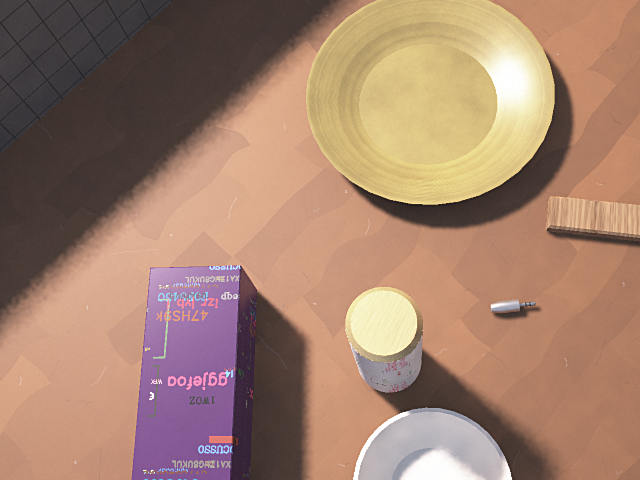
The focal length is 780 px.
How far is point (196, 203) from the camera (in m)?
0.72
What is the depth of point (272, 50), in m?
0.77
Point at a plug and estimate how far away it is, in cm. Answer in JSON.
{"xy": [509, 306], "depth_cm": 64.6}
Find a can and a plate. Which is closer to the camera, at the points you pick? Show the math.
Can: pixel (386, 338), depth ≈ 52.3 cm
Plate: pixel (430, 98), depth ≈ 72.8 cm
Depths: 52.3 < 72.8
Closer to the camera: can
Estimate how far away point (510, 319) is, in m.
0.65
